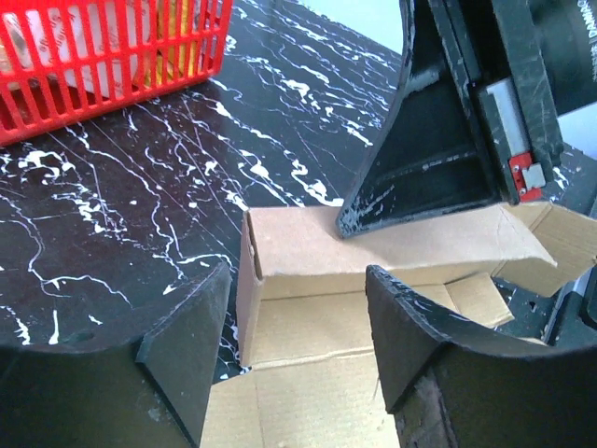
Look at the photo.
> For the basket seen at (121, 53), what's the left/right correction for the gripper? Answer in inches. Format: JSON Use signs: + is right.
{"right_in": -6.5}
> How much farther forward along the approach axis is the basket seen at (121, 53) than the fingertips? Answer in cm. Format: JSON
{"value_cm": 25.5}
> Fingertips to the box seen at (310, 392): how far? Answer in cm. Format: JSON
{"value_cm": 12.1}
